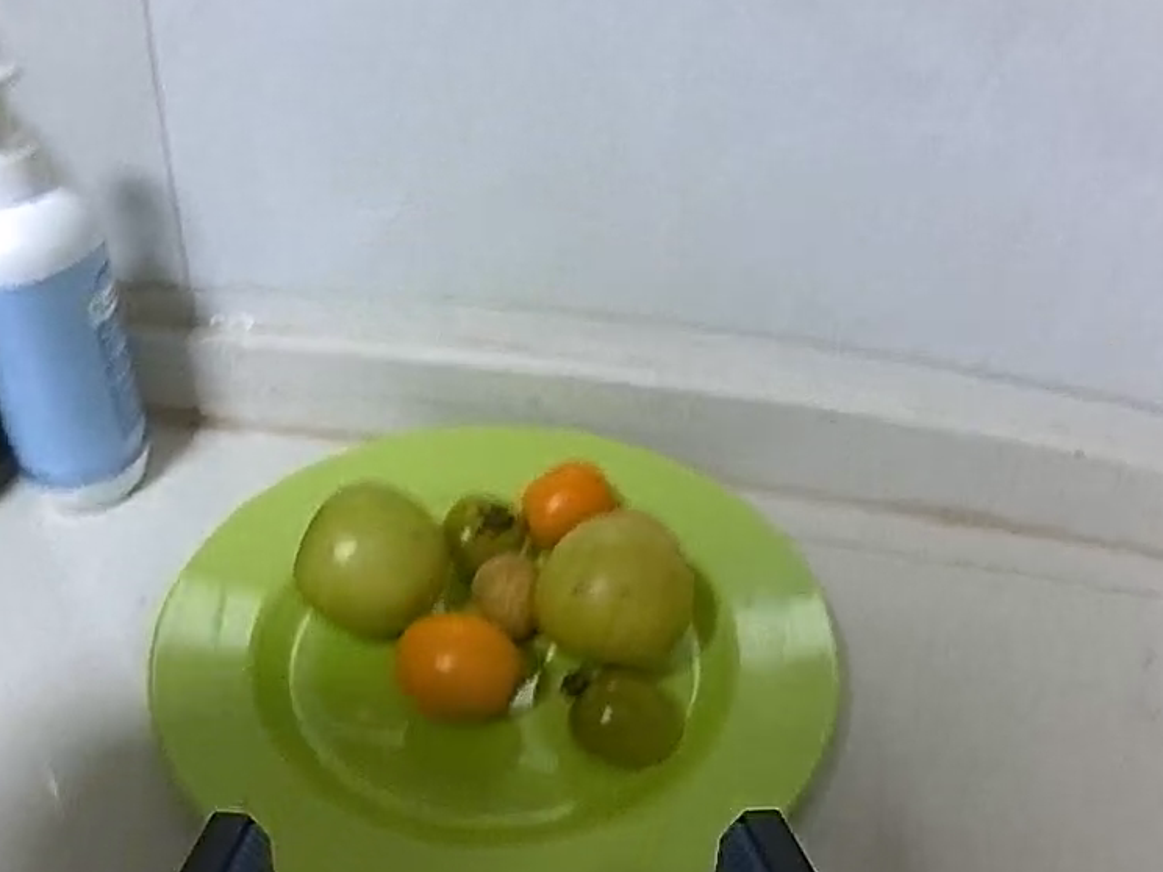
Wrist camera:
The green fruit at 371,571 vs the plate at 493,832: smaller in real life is the green fruit.
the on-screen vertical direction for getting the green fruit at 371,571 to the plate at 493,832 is down
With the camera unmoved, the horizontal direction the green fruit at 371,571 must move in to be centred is right.
